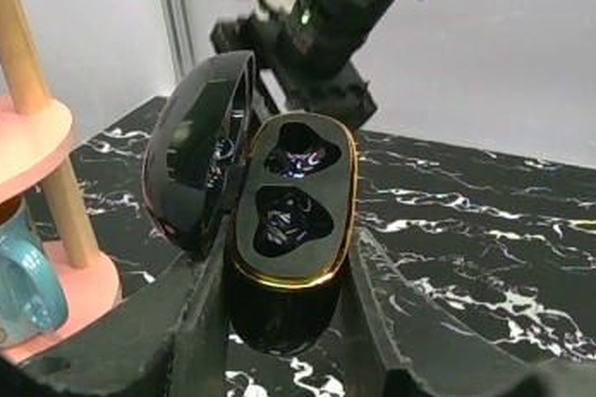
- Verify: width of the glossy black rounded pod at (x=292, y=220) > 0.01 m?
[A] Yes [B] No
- [A] Yes
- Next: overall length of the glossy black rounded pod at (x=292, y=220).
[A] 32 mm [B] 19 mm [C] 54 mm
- [C] 54 mm
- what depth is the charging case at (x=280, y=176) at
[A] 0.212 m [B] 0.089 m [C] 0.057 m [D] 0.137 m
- [D] 0.137 m
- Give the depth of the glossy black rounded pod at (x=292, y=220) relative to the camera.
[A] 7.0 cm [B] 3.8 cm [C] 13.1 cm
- [C] 13.1 cm
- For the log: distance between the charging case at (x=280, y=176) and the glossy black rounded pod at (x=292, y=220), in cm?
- 1.1 cm.
